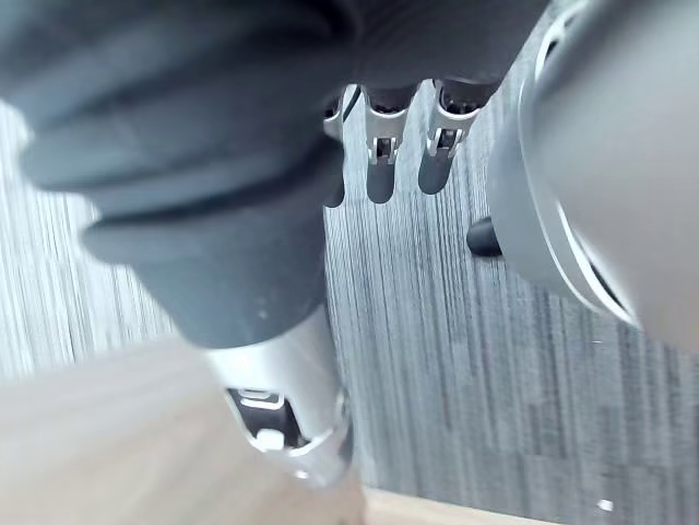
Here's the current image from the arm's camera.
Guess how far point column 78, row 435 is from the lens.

Roughly 0.293 metres.

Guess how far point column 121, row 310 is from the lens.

Roughly 1.005 metres.

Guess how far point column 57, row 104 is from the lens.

Roughly 0.043 metres.

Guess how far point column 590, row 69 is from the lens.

Roughly 0.113 metres.

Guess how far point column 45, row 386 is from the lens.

Roughly 0.281 metres.

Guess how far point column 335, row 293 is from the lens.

Roughly 0.700 metres.

